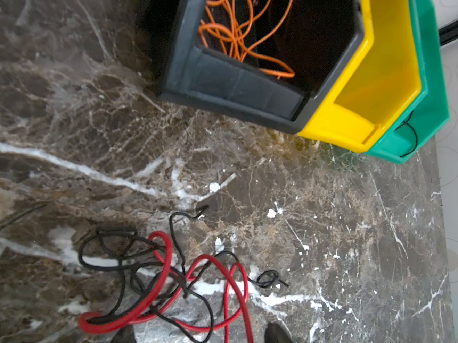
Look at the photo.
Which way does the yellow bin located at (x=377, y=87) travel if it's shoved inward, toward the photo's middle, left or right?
Left.

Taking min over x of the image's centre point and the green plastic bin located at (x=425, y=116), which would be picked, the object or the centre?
The centre.

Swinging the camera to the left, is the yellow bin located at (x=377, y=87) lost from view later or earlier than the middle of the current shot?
Earlier.

